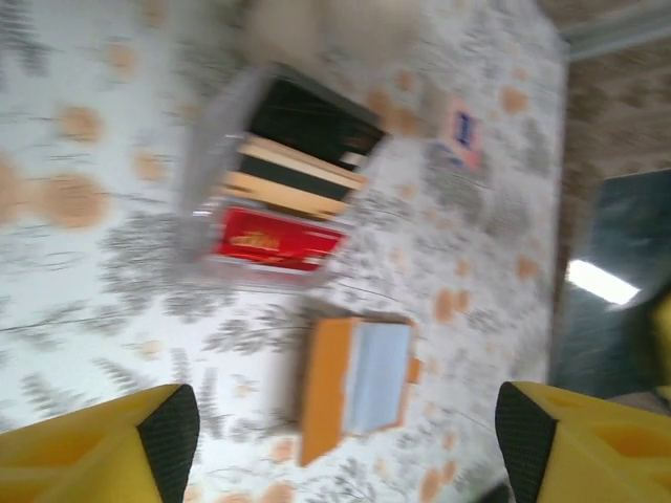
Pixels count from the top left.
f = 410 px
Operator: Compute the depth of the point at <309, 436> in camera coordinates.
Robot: 29.0 cm.
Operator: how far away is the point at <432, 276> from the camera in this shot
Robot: 43.9 cm.
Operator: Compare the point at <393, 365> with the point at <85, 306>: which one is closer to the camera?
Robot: The point at <85, 306>.
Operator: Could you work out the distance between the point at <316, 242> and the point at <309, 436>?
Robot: 14.0 cm.
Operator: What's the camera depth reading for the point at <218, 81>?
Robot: 25.8 cm.
